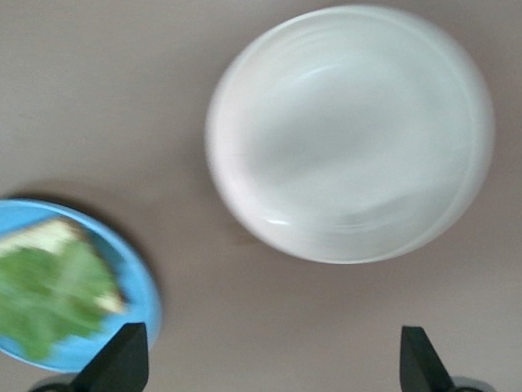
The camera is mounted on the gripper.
Prompt: Move the jaws to point at the cream-white plate at (x=350, y=134): how far each way (meters)?
Response: Right 0.046 meters / up 0.073 meters.

Prompt: How far must the jaws travel forward to reach the level of the cream-white plate at (x=350, y=134) (meters)?
Response: 0.179 meters.

